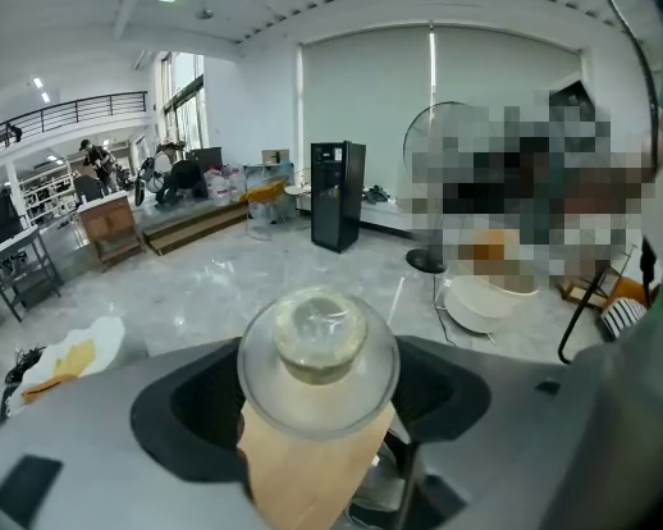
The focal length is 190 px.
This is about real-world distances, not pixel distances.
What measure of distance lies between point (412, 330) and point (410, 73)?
8.776ft

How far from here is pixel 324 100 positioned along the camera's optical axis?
214.9 cm

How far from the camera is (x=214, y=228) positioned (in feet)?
7.939

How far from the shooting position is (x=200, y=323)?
3.883 ft

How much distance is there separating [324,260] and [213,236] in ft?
5.288

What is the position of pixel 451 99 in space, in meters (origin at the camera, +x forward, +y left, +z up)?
(1.534, -1.402, 1.797)

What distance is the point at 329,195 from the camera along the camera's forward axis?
1.796 m

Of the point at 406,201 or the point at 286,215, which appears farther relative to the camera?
the point at 286,215

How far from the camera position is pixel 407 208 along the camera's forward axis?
89.15 inches

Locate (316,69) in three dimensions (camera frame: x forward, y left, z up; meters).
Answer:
(1.929, 0.153, 2.741)

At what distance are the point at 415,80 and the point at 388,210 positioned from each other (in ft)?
5.393

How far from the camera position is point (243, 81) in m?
2.231

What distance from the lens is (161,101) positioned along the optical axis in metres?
3.859

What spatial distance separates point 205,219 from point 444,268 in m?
3.199

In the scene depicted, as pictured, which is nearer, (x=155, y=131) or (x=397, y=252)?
(x=397, y=252)

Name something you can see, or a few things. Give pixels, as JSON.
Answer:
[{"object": "container", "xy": [318, 347]}, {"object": "table", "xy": [303, 480]}]

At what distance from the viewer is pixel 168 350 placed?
962 millimetres

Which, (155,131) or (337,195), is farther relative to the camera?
(155,131)
